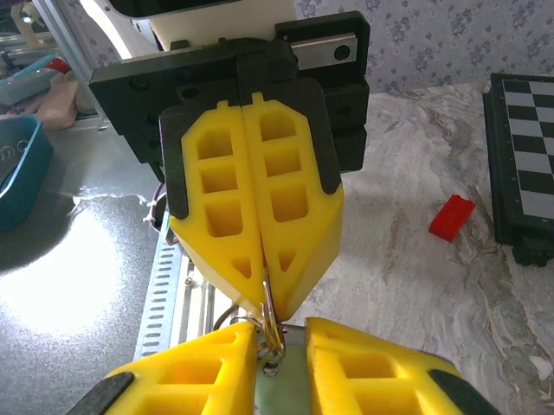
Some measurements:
Next, the distance between the small red block at 456,211 and the chessboard at 518,101. Measure in inches. Round it. Reply in plain English. About 10 inches apart.
Is the small red block at 456,211 small enough across to fit a 0.57 inches opening? no
i need the depth for the small red block at 456,211
Measure in inches. Round it. Reply in plain English. Around 17 inches.
